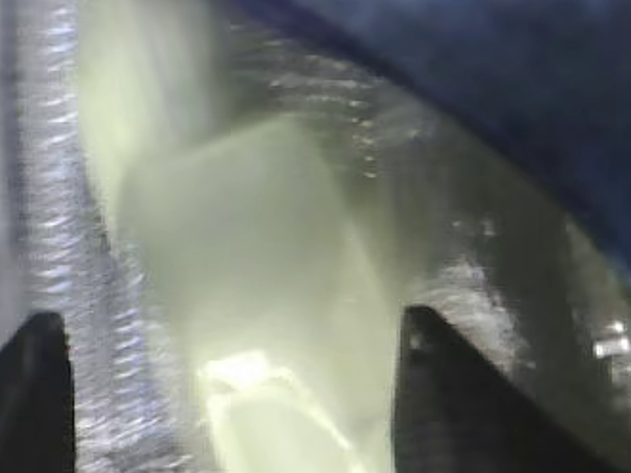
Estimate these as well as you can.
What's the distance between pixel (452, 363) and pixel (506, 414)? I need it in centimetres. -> Best guess: 1.2 centimetres.
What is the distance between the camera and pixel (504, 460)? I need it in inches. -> Close to 3.4 inches.
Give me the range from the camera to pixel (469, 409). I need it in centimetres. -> Close to 9.4 centimetres.
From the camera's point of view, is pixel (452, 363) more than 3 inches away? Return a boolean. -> true
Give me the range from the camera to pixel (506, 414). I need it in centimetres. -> Around 9.3 centimetres.
